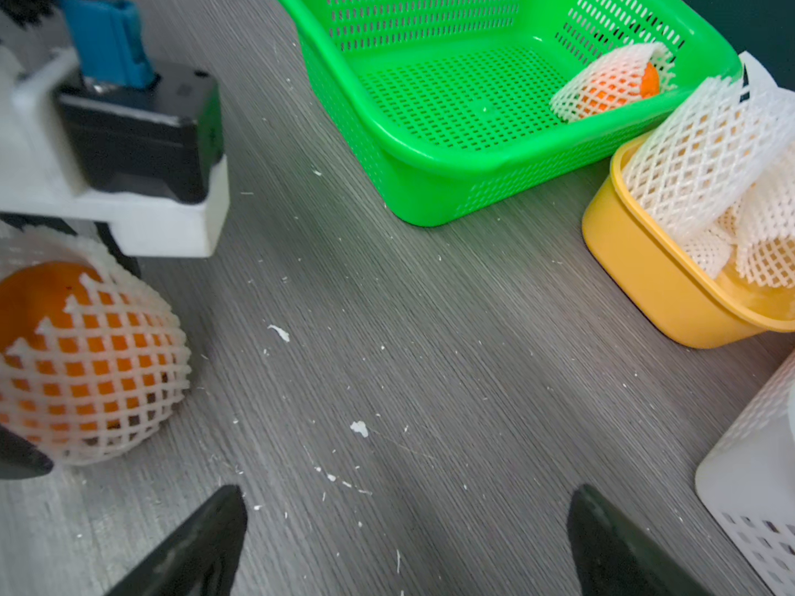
Measured from the fingertips, the small round orange at x=12, y=306 is 7 inches away.
